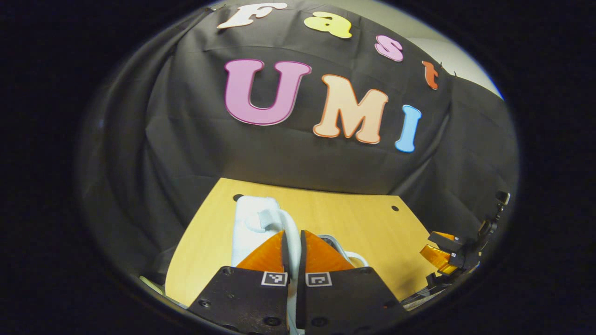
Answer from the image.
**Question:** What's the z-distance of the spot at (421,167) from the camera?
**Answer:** Roughly 30.5in.

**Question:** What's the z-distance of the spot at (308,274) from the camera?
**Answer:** Roughly 2.5in.

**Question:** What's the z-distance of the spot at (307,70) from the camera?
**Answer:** Roughly 16.6in.

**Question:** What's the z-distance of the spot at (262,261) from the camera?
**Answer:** Roughly 3.2in.

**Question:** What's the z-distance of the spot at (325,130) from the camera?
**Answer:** Roughly 22.5in.

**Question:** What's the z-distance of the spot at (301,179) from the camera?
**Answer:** Roughly 27.7in.

